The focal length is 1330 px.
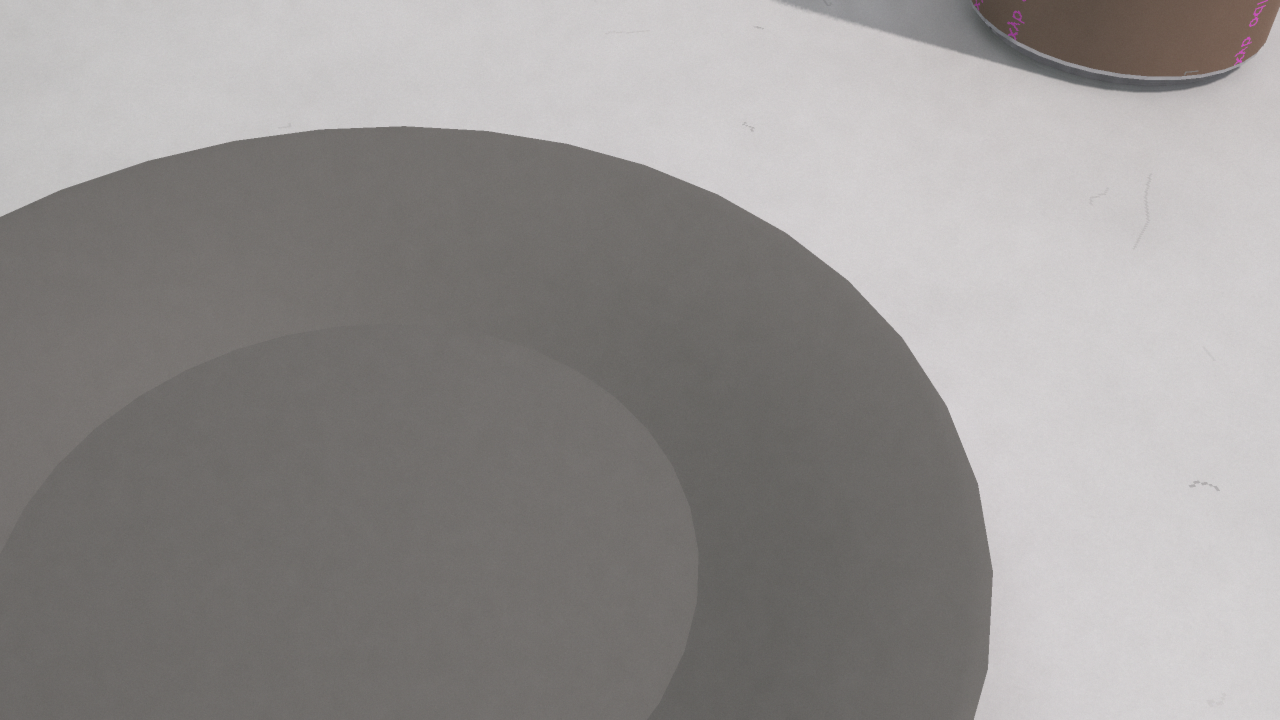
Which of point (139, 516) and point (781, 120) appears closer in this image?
point (139, 516)

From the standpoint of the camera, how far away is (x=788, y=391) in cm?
21.6

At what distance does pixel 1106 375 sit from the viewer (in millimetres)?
240

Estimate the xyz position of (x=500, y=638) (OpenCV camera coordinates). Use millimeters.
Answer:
(-20, 40, 190)

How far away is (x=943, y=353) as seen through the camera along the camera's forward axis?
243 mm

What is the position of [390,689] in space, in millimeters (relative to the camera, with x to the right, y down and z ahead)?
(-34, 45, 183)

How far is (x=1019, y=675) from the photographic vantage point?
193mm

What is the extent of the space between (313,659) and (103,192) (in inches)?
4.05

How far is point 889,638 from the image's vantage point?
7.00 inches

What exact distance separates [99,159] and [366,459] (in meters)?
0.111

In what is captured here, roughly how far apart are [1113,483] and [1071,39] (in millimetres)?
129

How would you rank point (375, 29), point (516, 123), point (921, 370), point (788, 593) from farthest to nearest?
point (375, 29), point (516, 123), point (921, 370), point (788, 593)

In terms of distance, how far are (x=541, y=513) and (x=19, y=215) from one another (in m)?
0.109

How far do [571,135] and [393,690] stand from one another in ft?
0.475

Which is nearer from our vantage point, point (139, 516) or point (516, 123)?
point (139, 516)

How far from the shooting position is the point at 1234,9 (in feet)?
0.977

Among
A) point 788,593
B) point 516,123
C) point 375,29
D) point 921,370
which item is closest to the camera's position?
point 788,593

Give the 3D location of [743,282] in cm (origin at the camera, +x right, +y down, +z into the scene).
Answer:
(1.8, -1.3, 23.1)

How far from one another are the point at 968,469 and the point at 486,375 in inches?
3.28

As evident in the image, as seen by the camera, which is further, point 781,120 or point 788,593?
point 781,120

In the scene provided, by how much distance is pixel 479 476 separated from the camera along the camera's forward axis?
212 millimetres

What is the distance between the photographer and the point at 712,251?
0.774 feet

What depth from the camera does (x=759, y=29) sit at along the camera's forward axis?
327mm
